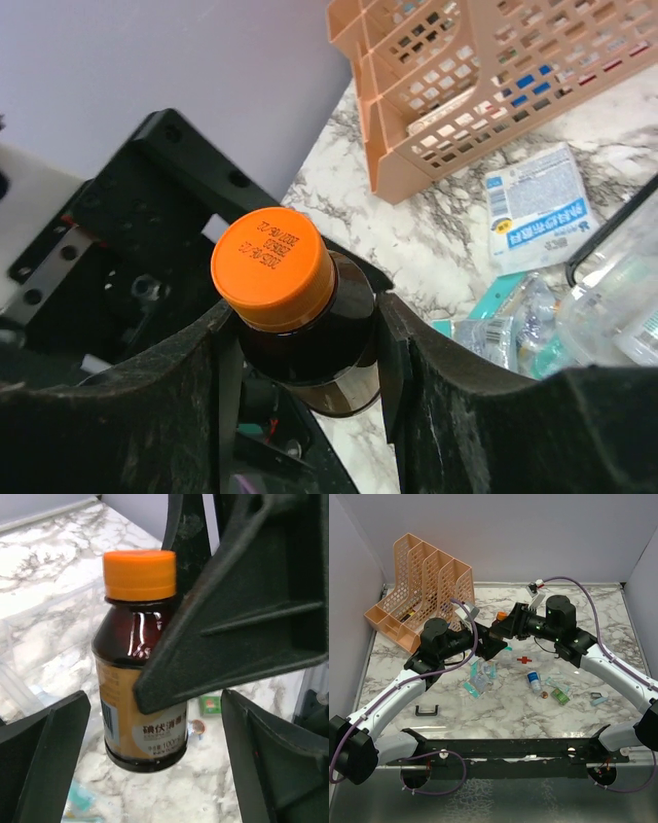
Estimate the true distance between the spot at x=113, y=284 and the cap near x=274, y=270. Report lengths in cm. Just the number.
10
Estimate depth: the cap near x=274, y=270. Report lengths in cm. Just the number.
10
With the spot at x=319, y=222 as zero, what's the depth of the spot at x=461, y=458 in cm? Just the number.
-56
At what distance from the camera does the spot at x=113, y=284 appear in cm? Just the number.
17
